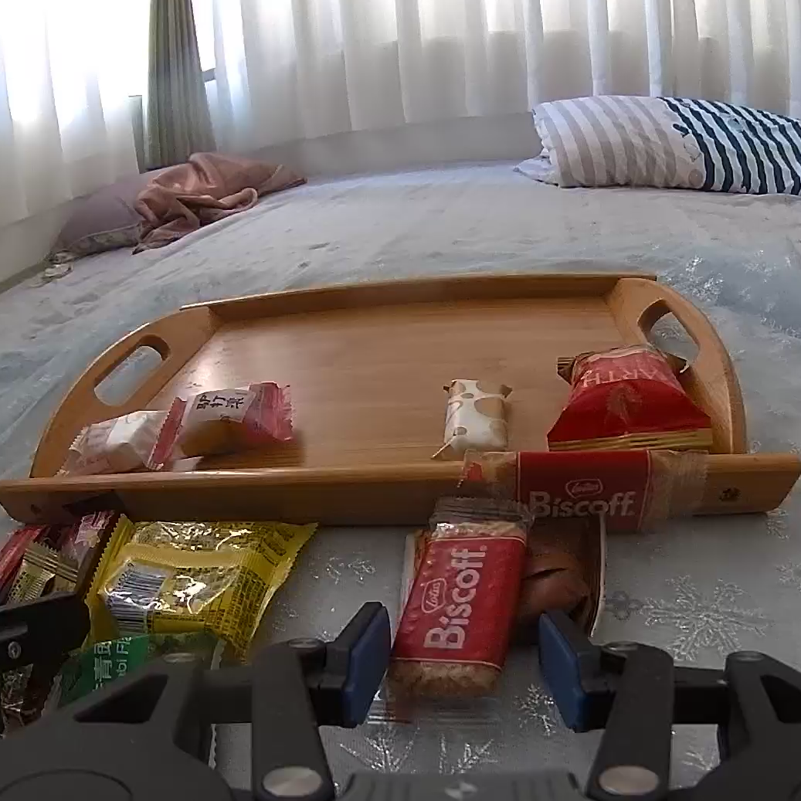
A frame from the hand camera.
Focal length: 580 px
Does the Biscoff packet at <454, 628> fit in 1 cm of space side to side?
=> Nope
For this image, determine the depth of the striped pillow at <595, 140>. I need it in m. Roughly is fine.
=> 0.99 m
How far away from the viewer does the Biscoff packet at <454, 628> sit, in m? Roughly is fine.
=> 0.15 m
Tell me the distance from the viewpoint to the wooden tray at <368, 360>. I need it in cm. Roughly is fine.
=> 34 cm
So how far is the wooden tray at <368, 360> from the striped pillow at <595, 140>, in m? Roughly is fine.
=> 0.95 m
